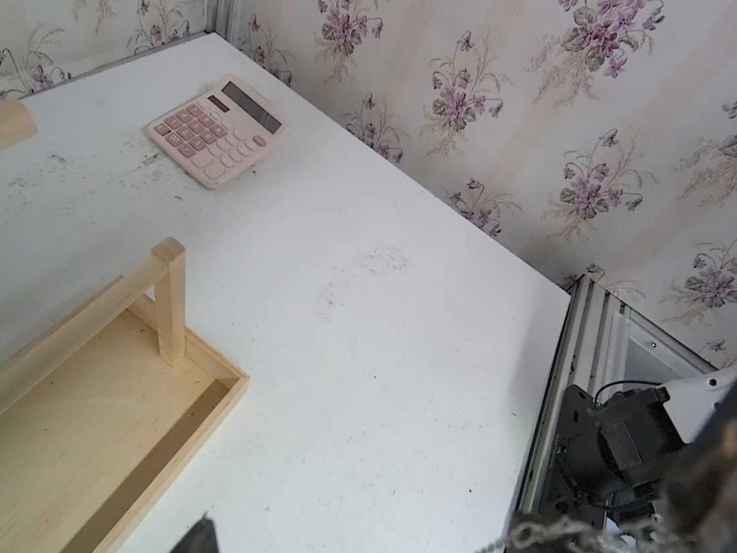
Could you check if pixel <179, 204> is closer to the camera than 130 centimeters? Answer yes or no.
Yes
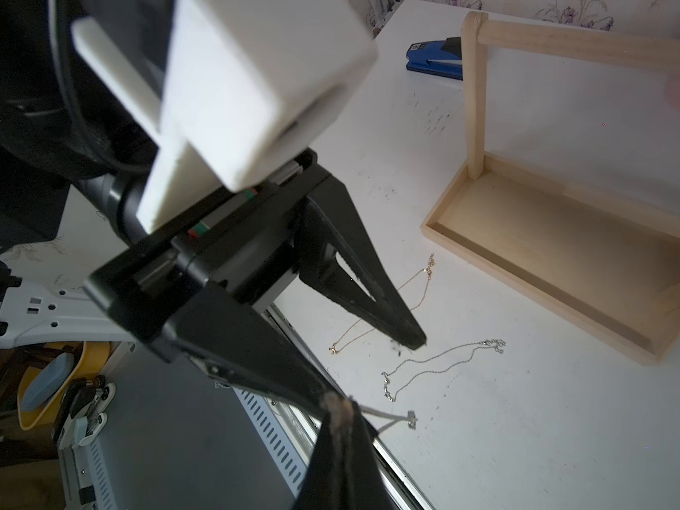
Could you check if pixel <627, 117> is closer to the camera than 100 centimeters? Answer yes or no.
Yes
